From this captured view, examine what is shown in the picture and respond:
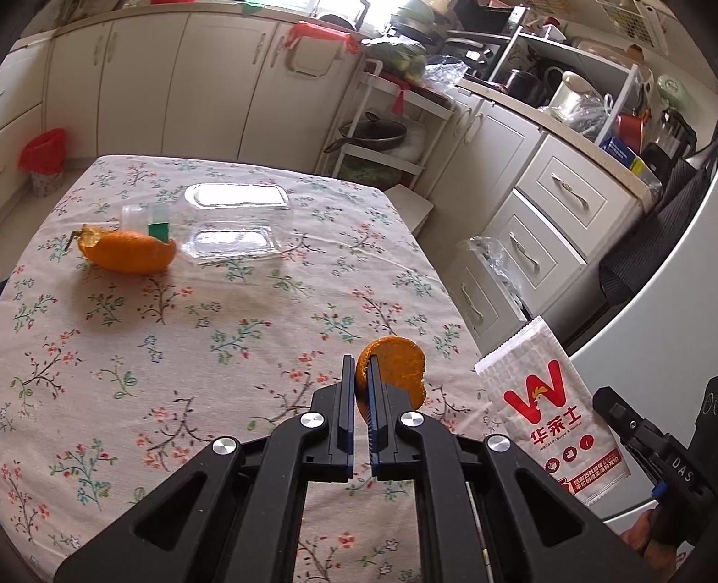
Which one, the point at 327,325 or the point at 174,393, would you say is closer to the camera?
the point at 174,393

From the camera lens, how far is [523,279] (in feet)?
2.284

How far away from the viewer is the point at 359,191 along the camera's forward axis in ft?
1.440

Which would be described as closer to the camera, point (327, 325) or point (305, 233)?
point (327, 325)

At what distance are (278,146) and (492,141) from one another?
0.861 meters

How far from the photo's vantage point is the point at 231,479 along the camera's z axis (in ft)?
0.177

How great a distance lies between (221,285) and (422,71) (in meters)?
1.019

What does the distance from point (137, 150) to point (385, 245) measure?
49.40 inches

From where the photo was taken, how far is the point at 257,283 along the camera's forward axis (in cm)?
24.0

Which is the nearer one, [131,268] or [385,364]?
[385,364]

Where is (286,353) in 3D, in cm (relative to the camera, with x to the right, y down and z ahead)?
(-5.4, 4.7, 20.4)

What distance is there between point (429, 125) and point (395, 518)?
1257mm

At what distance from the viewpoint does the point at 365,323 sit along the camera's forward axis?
10.03 inches

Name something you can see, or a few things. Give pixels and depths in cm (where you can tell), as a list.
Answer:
- red-lined bin (43,160)
- flowered tablecloth (173,342): 17.0 cm
- larger orange peel (127,250): 16.2 cm
- clear plastic bottle (233,219)

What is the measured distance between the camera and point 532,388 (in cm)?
16.7

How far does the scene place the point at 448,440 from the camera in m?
0.067

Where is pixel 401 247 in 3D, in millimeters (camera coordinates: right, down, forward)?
(56, -58, 366)

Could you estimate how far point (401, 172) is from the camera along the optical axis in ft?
3.610
